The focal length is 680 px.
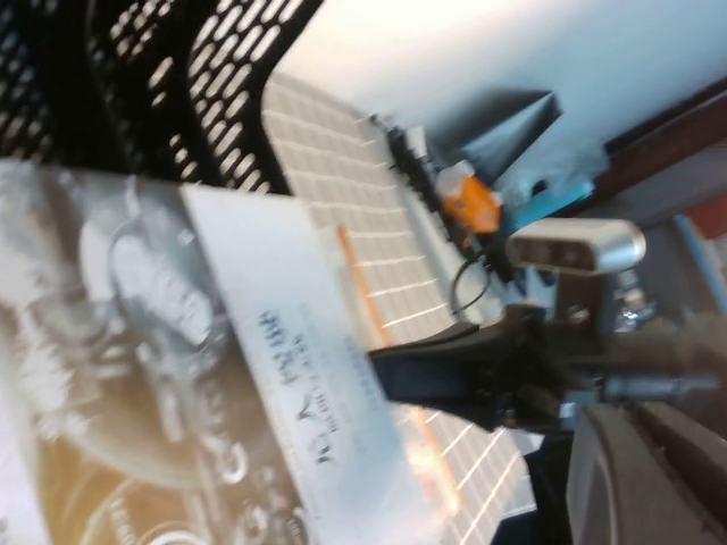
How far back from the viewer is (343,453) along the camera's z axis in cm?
32.5

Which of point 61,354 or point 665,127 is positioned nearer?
point 61,354

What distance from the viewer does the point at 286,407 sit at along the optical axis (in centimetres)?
30.4

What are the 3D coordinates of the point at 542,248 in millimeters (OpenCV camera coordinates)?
(106, -20, 400)

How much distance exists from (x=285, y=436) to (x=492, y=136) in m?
1.434

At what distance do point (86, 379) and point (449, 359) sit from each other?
0.209m

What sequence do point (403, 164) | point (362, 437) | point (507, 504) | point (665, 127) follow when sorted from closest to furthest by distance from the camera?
point (362, 437), point (507, 504), point (403, 164), point (665, 127)

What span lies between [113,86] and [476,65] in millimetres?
853

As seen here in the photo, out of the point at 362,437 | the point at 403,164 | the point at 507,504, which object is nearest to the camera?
the point at 362,437

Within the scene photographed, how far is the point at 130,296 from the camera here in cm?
25.4

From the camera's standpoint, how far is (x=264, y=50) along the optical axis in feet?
1.606

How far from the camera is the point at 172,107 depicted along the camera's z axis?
470mm

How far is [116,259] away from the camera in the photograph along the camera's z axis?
25.7 centimetres

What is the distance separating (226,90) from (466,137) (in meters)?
1.122

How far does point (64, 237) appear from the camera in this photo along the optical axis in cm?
24.1

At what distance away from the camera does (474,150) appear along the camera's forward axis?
5.410 ft

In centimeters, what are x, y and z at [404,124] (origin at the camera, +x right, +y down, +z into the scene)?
(8.5, -30.1, 130.9)

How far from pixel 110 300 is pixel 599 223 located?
0.256 m

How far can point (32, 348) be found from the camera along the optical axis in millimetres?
212

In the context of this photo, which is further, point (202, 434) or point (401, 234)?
point (401, 234)

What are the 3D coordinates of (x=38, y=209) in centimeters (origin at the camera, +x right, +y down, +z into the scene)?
(-11.0, -2.5, 23.7)

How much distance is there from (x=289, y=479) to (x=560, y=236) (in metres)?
0.203
